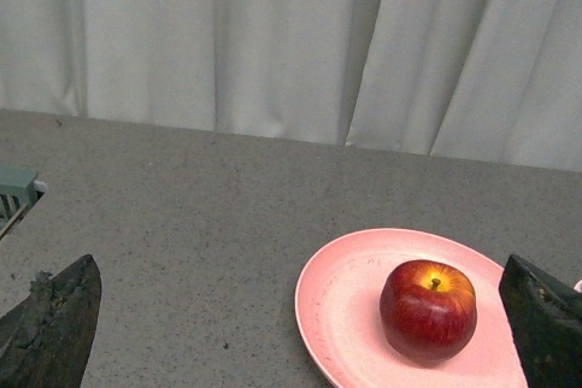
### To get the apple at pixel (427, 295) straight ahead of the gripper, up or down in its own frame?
It's down.

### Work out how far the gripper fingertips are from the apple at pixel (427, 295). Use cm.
The apple at pixel (427, 295) is 30.7 cm away.

